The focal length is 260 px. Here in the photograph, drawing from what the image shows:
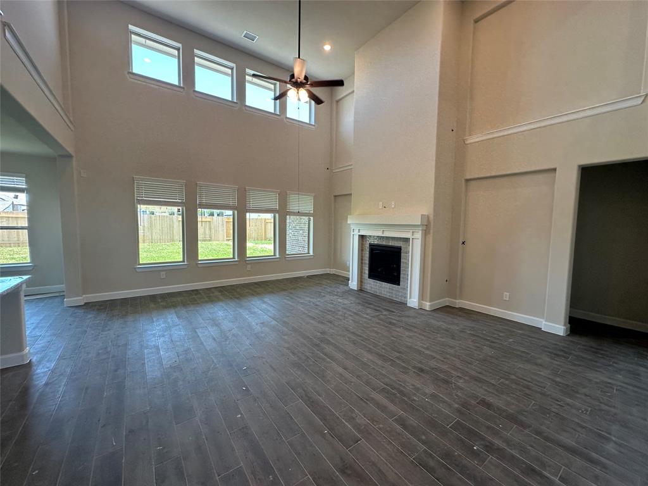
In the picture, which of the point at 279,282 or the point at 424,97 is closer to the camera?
the point at 424,97

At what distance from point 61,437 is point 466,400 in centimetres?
298

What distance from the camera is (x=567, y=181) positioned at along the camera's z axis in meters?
3.44

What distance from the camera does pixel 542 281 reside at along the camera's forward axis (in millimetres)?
3787

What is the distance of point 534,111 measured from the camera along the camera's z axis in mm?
3758

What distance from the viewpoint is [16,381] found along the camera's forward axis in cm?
234

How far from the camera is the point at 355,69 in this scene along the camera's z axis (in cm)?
591

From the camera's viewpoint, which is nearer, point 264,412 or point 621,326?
point 264,412

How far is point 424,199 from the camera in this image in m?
4.52

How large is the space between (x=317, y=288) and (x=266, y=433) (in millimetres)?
4066

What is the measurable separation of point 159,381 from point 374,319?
2.79m

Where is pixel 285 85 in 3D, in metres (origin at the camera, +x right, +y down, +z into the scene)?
(-1.00, -4.03, 6.68)

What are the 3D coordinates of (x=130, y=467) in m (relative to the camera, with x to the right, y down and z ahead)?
(-1.14, 1.32, 1.53)

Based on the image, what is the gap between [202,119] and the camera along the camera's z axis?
5.54 metres

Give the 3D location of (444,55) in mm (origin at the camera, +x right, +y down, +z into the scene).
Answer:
(1982, -3085, 4289)

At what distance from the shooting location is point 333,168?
24.7ft

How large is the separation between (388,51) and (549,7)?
7.89 feet

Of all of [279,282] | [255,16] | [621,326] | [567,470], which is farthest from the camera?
[279,282]

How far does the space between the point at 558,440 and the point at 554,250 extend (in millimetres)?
2685

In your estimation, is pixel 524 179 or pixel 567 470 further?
pixel 524 179

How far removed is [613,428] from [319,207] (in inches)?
253

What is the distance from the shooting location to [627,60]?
3.02 metres

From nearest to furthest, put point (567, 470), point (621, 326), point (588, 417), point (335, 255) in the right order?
point (567, 470) → point (588, 417) → point (621, 326) → point (335, 255)
